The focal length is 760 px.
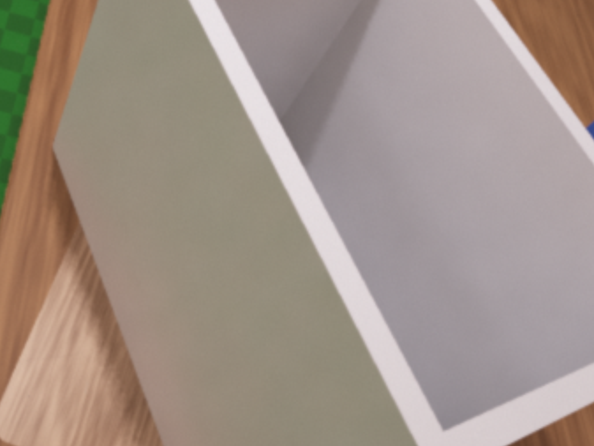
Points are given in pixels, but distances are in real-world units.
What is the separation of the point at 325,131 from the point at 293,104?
1.69 inches

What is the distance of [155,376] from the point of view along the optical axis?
1.475 ft

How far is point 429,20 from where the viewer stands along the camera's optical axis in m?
0.477

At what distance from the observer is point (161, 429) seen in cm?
45.7

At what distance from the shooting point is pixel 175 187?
0.386 m

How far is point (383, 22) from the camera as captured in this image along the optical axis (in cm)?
50.9

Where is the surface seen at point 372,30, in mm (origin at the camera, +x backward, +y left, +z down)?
(-519, -51, -131)

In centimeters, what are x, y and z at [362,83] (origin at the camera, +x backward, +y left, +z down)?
(-53.7, -4.6, -9.8)

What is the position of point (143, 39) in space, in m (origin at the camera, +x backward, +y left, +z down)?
(-0.386, 0.079, -0.095)

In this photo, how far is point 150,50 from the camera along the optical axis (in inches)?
15.02

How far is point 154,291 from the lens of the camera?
1.413 ft

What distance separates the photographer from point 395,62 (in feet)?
1.664

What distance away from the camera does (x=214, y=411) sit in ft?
1.298
